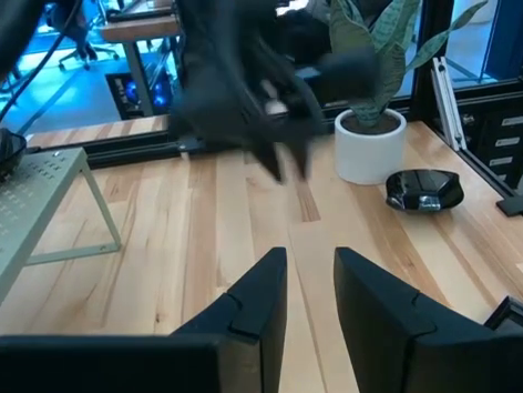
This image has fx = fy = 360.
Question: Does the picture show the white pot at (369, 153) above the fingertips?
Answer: yes

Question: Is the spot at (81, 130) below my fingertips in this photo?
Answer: no

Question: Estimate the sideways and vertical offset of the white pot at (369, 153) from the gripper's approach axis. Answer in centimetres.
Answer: right: 10.5, down: 4.3

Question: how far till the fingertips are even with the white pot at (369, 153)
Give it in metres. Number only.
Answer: 0.363

